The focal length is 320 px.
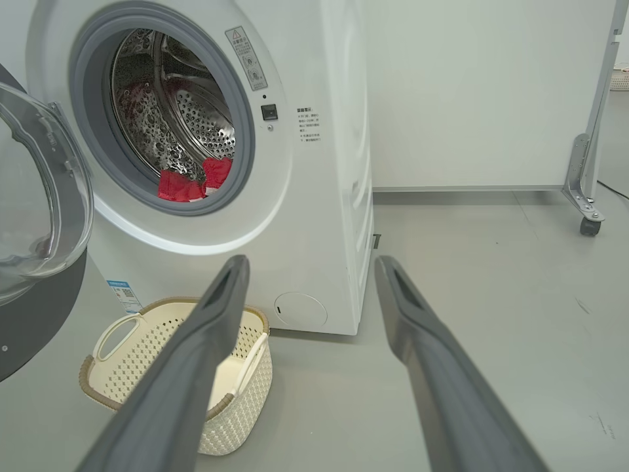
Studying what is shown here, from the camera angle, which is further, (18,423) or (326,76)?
(18,423)

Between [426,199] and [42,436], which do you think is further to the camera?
[426,199]

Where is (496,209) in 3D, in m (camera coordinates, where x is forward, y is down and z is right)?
(1.054, -0.084, 0.582)

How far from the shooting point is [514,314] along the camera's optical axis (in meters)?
0.66

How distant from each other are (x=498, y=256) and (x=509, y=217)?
232 millimetres

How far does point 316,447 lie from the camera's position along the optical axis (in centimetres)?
46.4

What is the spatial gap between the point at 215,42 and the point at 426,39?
0.66 m

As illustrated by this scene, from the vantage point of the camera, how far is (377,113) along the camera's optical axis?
3.247ft

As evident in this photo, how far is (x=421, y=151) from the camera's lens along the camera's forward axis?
39.96 inches

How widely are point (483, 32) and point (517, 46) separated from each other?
91 mm

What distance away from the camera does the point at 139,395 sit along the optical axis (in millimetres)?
61

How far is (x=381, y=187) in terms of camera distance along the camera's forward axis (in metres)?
1.10

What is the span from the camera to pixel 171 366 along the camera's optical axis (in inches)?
2.67

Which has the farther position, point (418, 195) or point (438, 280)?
point (418, 195)

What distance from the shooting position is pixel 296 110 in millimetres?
438

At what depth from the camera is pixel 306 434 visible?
1.588 feet

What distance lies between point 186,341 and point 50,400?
791 mm

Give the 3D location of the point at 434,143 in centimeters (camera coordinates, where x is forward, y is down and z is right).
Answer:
(99.5, -27.4, 35.5)

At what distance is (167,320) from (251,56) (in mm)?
501

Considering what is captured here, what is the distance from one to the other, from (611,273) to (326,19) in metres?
0.81

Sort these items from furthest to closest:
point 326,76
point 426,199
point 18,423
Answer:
point 426,199 > point 18,423 > point 326,76

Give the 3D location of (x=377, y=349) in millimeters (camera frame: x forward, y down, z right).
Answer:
(622, 224, 124)

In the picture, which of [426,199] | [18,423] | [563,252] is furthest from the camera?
[426,199]
